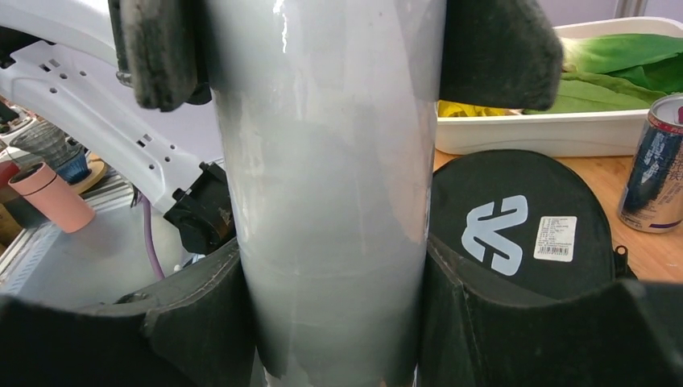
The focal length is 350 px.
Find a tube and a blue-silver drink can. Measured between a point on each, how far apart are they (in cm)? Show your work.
Tube: at (325, 66), depth ≈ 6.5 cm
Blue-silver drink can: at (651, 205), depth ≈ 33.7 cm
Offset in the image plane ≈ 31.3 cm
Depth offset = 33.7 - 6.5 = 27.2 cm
Total distance = √(offset in the image plane² + depth offset²) = √(31.3² + 27.2²) = 41.5 cm
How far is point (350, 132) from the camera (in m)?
0.071
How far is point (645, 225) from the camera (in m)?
0.351
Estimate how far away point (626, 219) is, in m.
0.365
